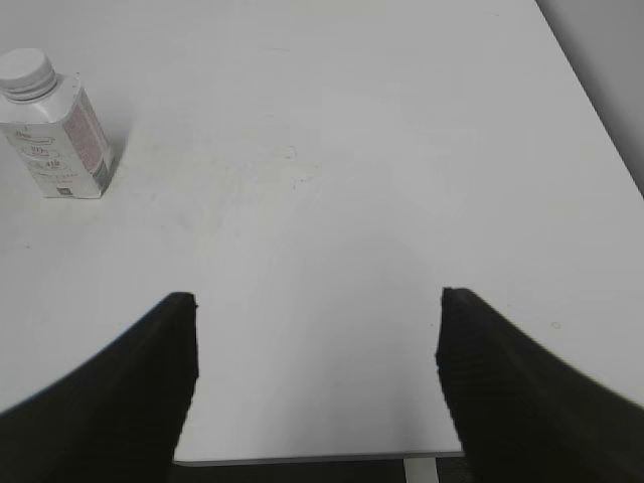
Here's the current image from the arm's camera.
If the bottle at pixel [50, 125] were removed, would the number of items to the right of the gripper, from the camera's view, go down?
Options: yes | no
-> no
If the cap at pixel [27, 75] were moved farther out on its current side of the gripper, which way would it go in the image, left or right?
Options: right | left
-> left
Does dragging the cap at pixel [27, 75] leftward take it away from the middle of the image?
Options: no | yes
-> yes
